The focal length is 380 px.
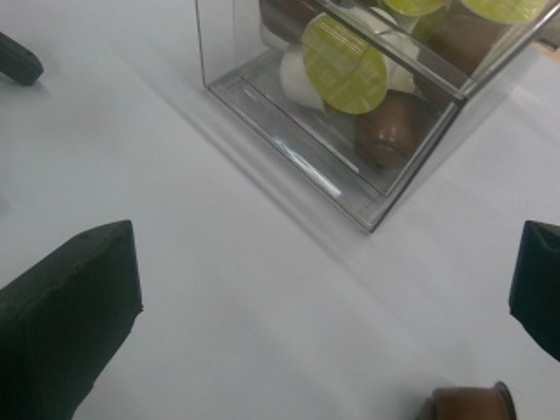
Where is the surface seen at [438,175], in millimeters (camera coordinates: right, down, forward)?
(107, -23, 254)

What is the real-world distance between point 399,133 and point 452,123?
5.8 cm

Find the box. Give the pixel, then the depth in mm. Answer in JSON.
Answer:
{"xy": [305, 172], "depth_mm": 242}

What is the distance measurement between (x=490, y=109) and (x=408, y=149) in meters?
0.14

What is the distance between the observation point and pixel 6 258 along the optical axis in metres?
0.20

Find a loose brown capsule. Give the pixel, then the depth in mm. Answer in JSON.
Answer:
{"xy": [468, 403], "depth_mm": 154}

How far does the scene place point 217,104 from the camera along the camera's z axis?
0.27 meters

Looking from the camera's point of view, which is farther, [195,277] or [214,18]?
[214,18]

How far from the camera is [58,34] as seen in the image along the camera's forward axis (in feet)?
0.93

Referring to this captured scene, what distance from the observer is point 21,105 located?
249 mm

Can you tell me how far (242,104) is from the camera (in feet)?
0.87

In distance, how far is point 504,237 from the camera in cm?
23.6

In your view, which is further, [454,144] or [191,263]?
[454,144]

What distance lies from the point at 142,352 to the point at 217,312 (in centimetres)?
4.0

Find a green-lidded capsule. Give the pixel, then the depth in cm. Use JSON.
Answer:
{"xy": [343, 62], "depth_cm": 19.1}

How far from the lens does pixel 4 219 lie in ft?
0.69

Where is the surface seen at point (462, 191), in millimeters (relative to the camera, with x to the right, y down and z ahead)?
(122, -12, 250)

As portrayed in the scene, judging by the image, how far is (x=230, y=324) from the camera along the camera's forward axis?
7.66 inches

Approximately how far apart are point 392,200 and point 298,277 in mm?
66
